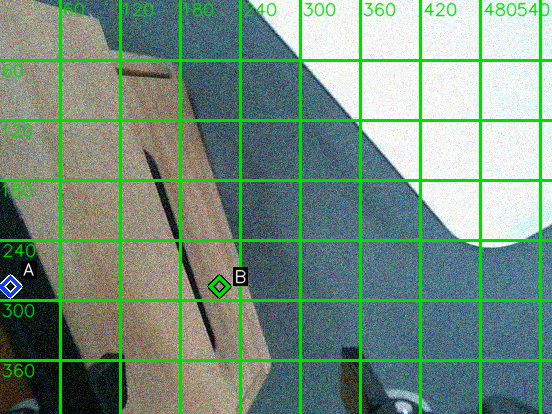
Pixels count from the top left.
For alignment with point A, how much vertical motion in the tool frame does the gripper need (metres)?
0.049 meters up
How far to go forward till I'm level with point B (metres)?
around 0.190 meters
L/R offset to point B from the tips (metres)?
0.022 meters left
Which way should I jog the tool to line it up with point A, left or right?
left
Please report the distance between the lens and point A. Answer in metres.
around 0.082 meters
